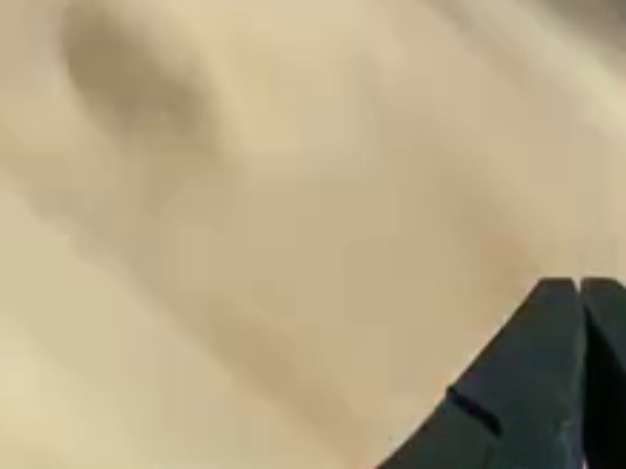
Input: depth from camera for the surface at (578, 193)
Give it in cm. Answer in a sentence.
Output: The camera sees the surface at (578, 193) at a depth of 18.0cm.
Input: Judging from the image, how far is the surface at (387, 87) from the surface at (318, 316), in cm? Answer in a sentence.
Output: A string stretched from the surface at (387, 87) to the surface at (318, 316) would measure 4.8cm.
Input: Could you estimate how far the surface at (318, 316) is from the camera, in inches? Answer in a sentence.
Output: The range from the camera to the surface at (318, 316) is 7.6in.
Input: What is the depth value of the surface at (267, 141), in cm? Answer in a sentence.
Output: The camera is separated from the surface at (267, 141) by 19.0cm.
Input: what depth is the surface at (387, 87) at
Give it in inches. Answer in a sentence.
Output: The range from the camera to the surface at (387, 87) is 7.2in.
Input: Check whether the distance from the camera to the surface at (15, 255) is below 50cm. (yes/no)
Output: Yes.
